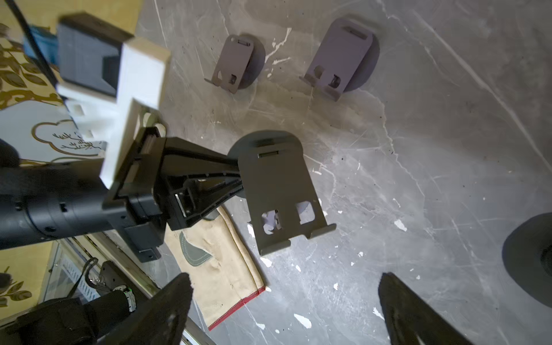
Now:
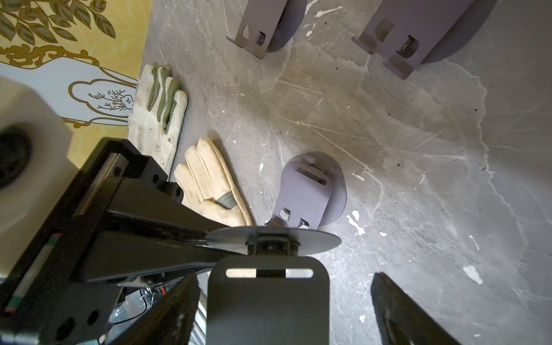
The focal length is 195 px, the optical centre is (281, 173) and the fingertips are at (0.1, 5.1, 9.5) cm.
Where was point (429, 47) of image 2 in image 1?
[347, 80]
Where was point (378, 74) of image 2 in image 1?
[319, 99]
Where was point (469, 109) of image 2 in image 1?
[377, 117]
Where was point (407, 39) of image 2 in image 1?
[333, 77]
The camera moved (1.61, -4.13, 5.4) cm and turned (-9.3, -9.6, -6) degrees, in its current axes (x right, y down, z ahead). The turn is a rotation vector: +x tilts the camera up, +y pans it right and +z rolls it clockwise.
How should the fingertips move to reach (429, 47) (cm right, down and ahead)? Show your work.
In image 1: (347, 80)
Lens distortion: small, but non-square pixels can throw off triangulation
Depth by eye ≈ 15.6 cm
Right of the camera ≈ 11.9 cm
Down from the camera ≈ -9.5 cm
Offset = (right, down, depth) − fingertips = (11.9, -9.5, 15.6) − (0.1, 5.1, 9.5) = (11.8, -14.6, 6.1) cm
Is that point where the fingertips would close? no
